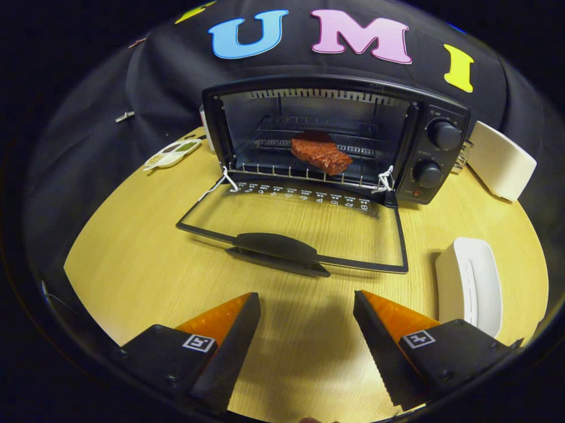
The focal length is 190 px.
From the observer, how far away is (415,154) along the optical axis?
17.8cm

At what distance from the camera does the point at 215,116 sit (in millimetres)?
229

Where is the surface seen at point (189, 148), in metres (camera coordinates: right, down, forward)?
(-0.255, -0.193, 0.452)

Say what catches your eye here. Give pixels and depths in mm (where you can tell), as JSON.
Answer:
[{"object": "door handle", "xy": [276, 249], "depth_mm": 175}, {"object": "bench", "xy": [128, 264]}, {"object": "toaster oven", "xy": [333, 135]}]

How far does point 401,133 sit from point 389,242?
156mm

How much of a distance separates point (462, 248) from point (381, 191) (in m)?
0.13

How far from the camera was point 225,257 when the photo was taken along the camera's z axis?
228mm

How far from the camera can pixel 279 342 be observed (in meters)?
0.15

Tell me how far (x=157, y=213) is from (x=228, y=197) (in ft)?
0.50

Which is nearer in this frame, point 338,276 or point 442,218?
point 338,276

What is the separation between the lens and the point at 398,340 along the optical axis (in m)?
0.06

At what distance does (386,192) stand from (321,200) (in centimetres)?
9.4

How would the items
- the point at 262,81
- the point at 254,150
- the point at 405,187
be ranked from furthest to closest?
the point at 254,150, the point at 405,187, the point at 262,81

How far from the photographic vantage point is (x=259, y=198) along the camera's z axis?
293 mm

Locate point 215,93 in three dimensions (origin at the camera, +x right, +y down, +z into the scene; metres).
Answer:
(-0.092, -0.175, 0.194)

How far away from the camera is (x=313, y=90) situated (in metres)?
0.17

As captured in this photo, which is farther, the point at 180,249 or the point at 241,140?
the point at 241,140

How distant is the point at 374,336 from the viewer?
0.08m
